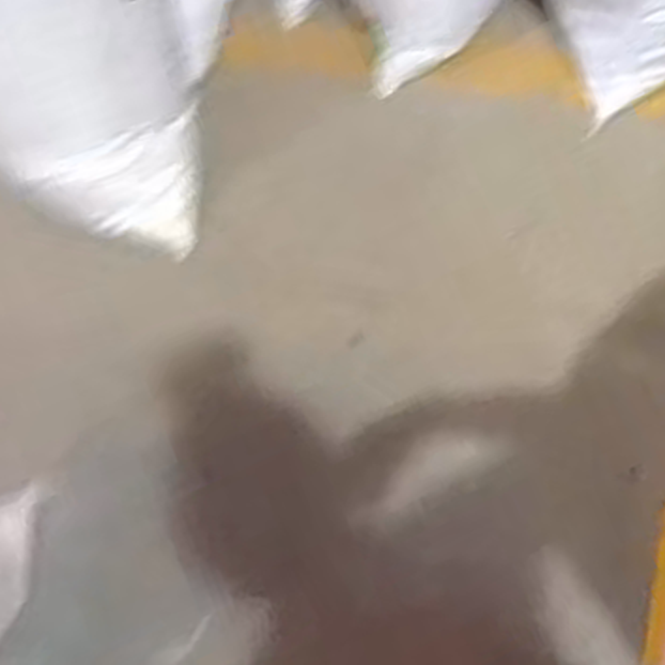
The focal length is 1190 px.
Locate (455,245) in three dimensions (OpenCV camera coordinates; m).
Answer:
(0.185, -0.131, 1.798)

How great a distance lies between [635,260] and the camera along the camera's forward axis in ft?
5.54

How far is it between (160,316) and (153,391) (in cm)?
11.4

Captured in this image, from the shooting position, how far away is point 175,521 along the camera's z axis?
5.282 ft

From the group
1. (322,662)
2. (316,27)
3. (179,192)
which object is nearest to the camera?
(322,662)

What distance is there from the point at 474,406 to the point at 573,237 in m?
0.34

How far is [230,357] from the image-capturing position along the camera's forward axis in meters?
1.77

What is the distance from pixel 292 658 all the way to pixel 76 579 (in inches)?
11.29

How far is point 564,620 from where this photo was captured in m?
1.47

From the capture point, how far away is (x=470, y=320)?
1753 millimetres

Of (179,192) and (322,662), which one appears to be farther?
(179,192)

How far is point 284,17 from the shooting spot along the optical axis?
6.530 ft

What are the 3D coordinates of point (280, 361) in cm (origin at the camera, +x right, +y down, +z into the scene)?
(-7.1, 3.8, 175.3)

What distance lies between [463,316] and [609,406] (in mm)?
286

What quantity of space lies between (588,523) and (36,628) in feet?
2.20

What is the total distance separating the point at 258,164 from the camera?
185.2 centimetres

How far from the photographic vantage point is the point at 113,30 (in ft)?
5.41

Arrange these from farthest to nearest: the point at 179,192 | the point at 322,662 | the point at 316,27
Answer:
1. the point at 316,27
2. the point at 179,192
3. the point at 322,662

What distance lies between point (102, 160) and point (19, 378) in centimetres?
32.4

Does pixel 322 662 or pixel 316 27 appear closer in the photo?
pixel 322 662

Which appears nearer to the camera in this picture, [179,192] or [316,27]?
[179,192]

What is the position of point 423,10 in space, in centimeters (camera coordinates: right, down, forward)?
(13.9, -50.1, 182.1)

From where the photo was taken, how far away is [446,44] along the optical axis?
186.2cm
